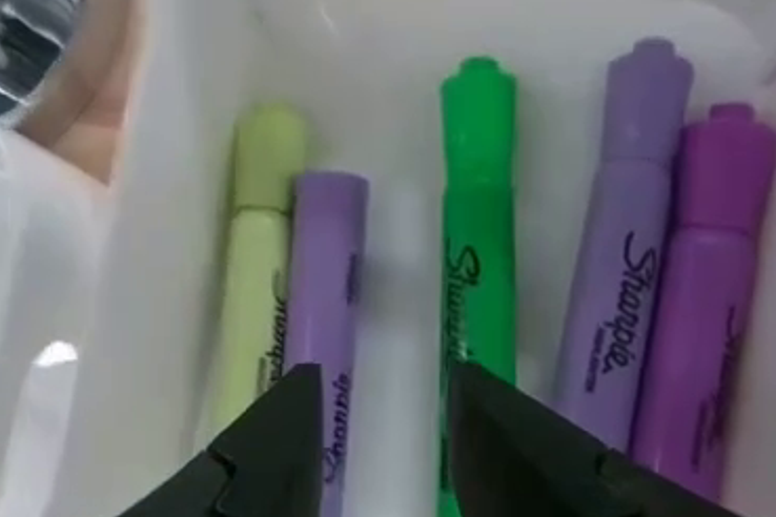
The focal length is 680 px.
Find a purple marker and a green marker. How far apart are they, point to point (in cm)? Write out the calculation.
Purple marker: at (730, 143), depth ≈ 14.3 cm
Green marker: at (478, 89), depth ≈ 16.0 cm
Gap across the image ≈ 5.2 cm
Depth gap = 16.0 − 14.3 = 1.7 cm
Straight-line distance = √(gap across the image² + depth gap²) = √(5.2² + 1.7²) = 5.5 cm
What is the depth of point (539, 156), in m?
0.168
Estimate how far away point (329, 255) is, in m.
0.162
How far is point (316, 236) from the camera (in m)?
0.162
